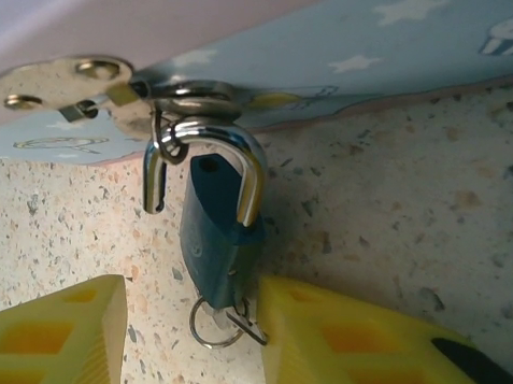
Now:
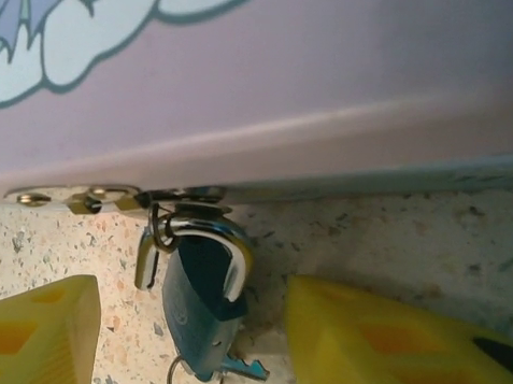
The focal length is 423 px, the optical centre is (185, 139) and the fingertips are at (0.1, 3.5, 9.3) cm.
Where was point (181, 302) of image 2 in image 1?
[195, 232]
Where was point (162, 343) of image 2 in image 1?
[182, 287]
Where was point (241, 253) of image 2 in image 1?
[253, 166]
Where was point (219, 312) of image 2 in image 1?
[234, 236]
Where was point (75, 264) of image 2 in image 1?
[90, 218]
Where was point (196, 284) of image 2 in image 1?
[209, 210]
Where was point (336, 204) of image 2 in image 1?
[357, 121]
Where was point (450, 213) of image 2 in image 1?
[484, 113]
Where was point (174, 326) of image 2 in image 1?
[191, 262]
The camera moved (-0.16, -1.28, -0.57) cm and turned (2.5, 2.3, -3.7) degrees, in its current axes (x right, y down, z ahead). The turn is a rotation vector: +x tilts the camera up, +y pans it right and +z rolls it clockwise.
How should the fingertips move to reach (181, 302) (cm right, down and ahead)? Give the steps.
Same point in image 1: (195, 232)
Lens distortion: small
Corrected for the turn = (195, 232) rotated by (-2.5, -2.3, 3.7) degrees = (171, 251)
Shift in y = 251 − 302 = -51 px
Pixels from centre = 251 − 139 = 112 px
Depth = (focal length × move down − pixels from centre × move ahead) ÷ shift = (423 × (-1.28) − 112 × (-0.57)) ÷ (-51) = (-541.44 − (-63.84)) ÷ (-51) = -477.6 ÷ (-51) = 9.4 cm
Right of the camera = (x − centre x) × depth ÷ focal length = (181 − 185) × 9.4 ÷ 423 = -0.1 cm
Down from the camera = (y − centre y) × depth ÷ focal length = (302 − 139) × 9.4 ÷ 423 = 3.6 cm
Offset = (right, down, depth) − fingertips = (-0.1, 3.6, 9.4) − (0.1, 3.5, 9.3) = (-0.2, 0.1, 0.1) cm
Between the fingers? yes
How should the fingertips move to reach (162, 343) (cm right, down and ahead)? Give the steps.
Same point in image 1: (182, 287)
Lens distortion: small
Corrected for the turn = (182, 287) rotated by (-2.5, -2.3, 3.7) degrees = (154, 307)
Shift in y = 307 − 343 = -36 px
Pixels from centre = 307 − 139 = 168 px
Depth = (focal length × move down − pixels from centre × move ahead) ÷ shift = (423 × (-1.28) − 168 × (-0.57)) ÷ (-36) = (-541.44 − (-95.76)) ÷ (-36) = -445.68 ÷ (-36) = 12.4 cm
Right of the camera = (x − centre x) × depth ÷ focal length = (162 − 185) × 12.4 ÷ 423 = -0.7 cm
Down from the camera = (y − centre y) × depth ÷ focal length = (343 − 139) × 12.4 ÷ 423 = 6.0 cm
Offset = (right, down, depth) − fingertips = (-0.7, 6.0, 12.4) − (0.1, 3.5, 9.3) = (-0.8, 2.5, 3.1) cm
Between the fingers? no
